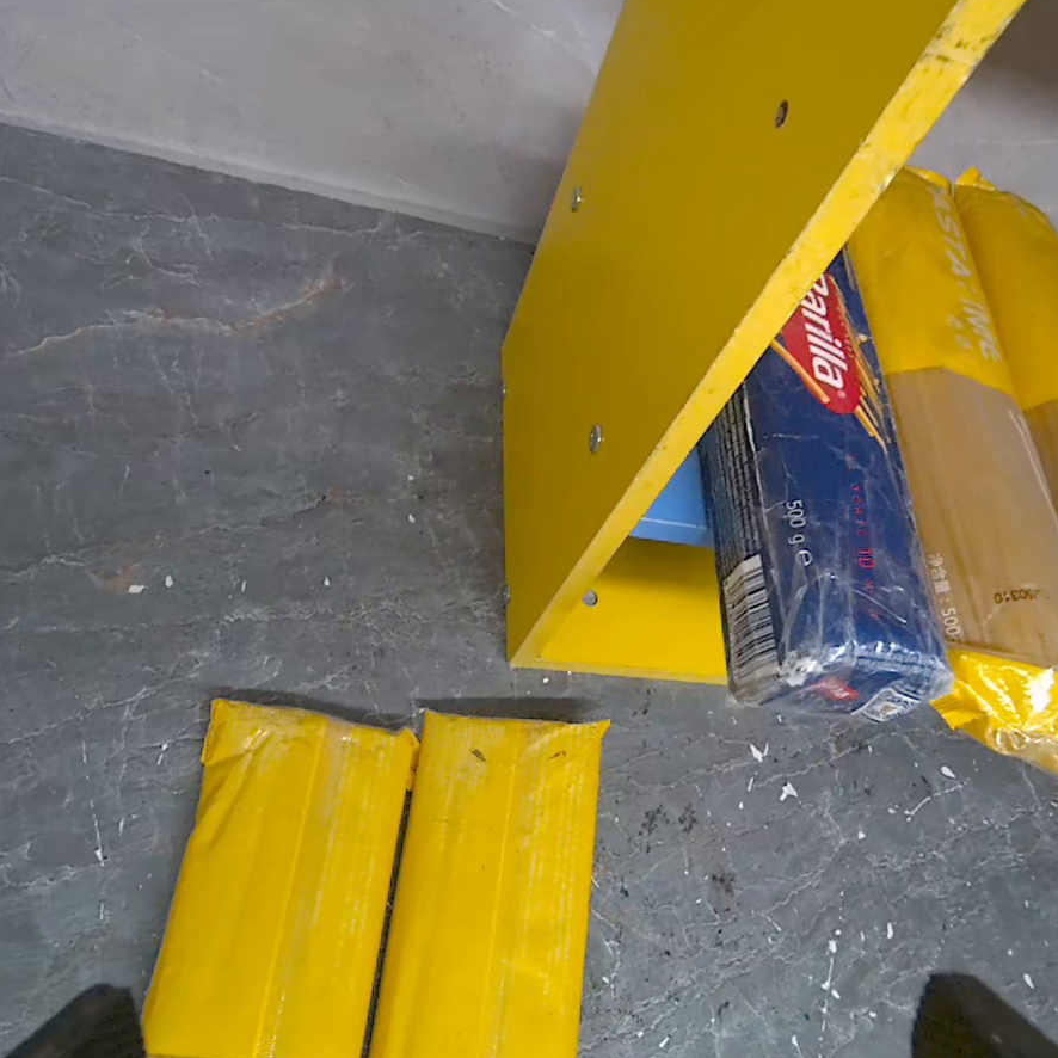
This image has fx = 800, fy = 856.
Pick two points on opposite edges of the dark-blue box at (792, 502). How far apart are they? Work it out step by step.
True size: about 6.9 cm
Opposite edges: (712, 522), (905, 476)
Size in the image = sqrt((905 - 712)^2 + (522 - 476)^2) = 198 px
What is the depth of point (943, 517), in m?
0.302
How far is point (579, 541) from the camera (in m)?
0.324
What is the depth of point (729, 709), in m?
0.443
